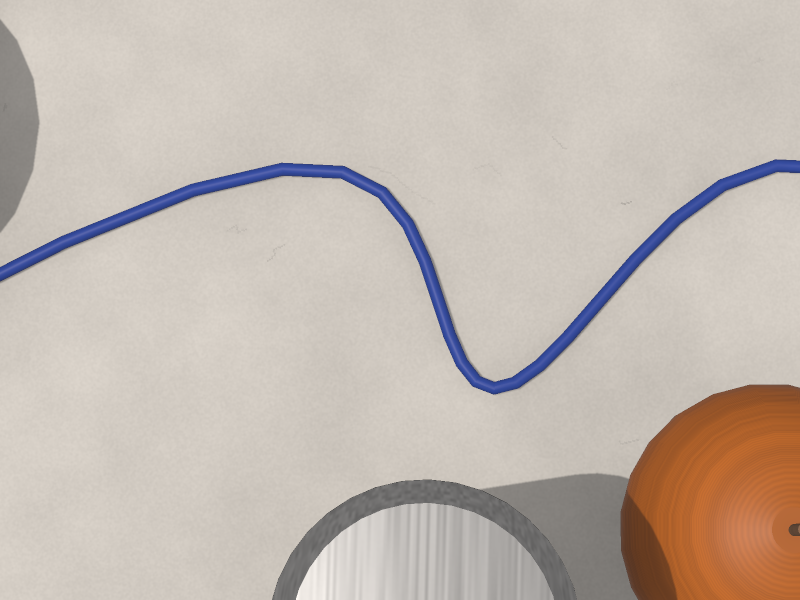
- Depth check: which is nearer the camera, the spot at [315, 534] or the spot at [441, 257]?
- the spot at [315, 534]
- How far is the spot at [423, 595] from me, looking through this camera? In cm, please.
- 33.6 centimetres
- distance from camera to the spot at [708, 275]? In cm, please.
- 47.8 centimetres
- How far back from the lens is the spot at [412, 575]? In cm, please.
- 33.6 centimetres
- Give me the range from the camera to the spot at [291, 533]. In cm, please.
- 47.0 centimetres
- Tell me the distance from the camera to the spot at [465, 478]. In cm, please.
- 47.2 centimetres
